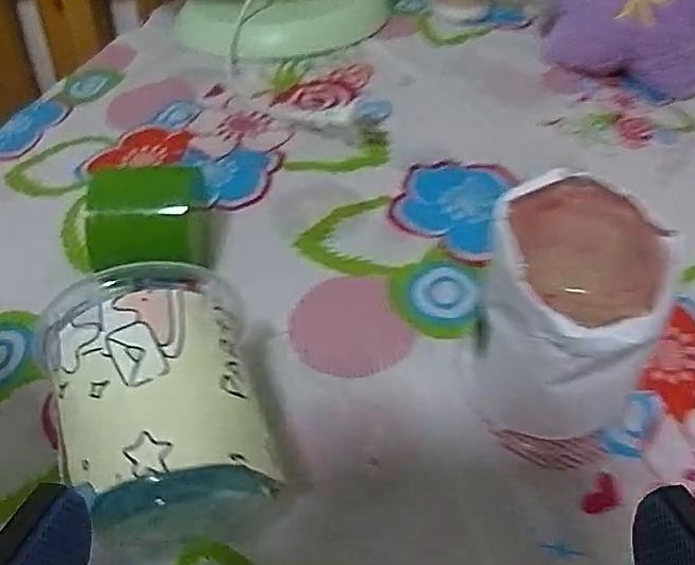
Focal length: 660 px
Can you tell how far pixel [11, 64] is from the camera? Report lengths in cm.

roughly 74.4 cm

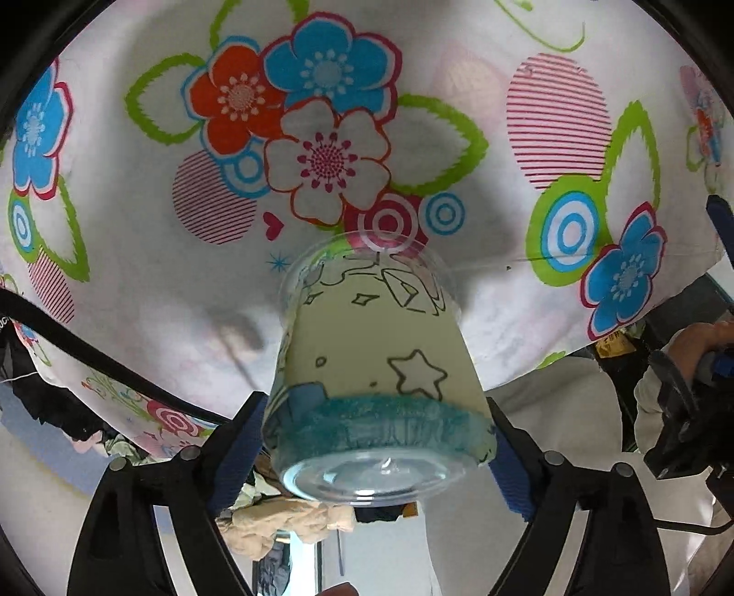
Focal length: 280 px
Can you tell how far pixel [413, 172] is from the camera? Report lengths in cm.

roughly 8.3 cm

